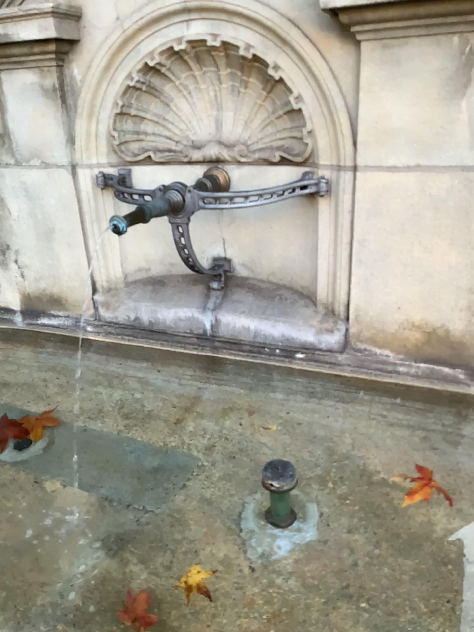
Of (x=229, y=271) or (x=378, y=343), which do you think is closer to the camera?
(x=378, y=343)

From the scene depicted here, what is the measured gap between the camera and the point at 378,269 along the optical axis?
4.80 ft

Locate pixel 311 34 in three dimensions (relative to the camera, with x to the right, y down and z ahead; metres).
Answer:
(0.19, -0.70, 1.31)

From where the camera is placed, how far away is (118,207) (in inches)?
67.4

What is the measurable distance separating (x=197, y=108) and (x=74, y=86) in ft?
1.29

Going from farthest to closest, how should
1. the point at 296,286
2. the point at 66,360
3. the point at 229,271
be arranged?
the point at 66,360
the point at 229,271
the point at 296,286

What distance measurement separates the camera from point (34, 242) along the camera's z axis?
1899 millimetres

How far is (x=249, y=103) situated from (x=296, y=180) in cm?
27

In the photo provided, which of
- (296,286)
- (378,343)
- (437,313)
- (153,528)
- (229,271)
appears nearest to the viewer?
(153,528)

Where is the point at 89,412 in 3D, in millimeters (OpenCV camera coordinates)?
(-567, 398, 1988)

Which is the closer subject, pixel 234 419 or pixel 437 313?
pixel 437 313

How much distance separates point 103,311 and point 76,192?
0.43 metres

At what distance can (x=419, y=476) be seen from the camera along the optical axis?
1194mm

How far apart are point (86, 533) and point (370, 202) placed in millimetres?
1070

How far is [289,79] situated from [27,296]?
4.20 ft

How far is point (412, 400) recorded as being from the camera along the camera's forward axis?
62.5 inches

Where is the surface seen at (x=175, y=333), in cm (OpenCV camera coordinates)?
(-21, 8, 181)

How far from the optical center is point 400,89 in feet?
4.14

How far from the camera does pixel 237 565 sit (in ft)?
3.37

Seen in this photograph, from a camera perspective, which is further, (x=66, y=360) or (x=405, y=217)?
(x=66, y=360)

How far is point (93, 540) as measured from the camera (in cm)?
106

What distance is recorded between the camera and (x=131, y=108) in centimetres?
162

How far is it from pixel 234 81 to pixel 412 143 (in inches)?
21.8
